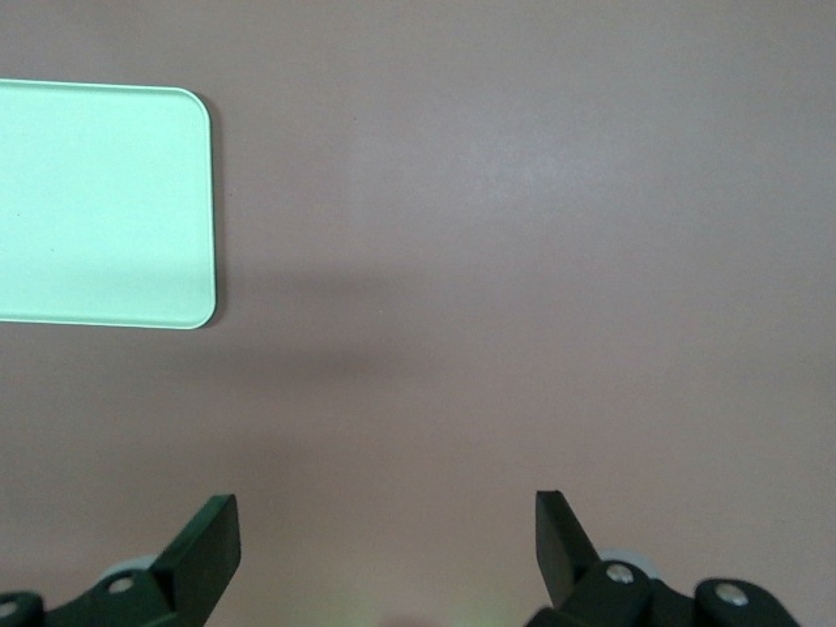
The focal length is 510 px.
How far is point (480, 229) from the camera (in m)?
0.568
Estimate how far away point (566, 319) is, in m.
0.588
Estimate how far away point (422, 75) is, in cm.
53.6
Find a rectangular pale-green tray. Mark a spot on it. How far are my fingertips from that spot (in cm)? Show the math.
Where the fingertips would meet: pixel (388, 499), depth ≈ 16.4 cm
Rectangular pale-green tray: pixel (109, 242), depth ≈ 57.5 cm
Forward = object depth - fingertip depth = 57.5 - 16.4 = 41.1 cm
Right of the fingertips ≈ -34.8 cm
Down from the fingertips ≈ -14.4 cm
Distance = √(forward² + right² + down²) = √(41.1² + (-34.8)² + (-14.4)²) = 55.7 cm
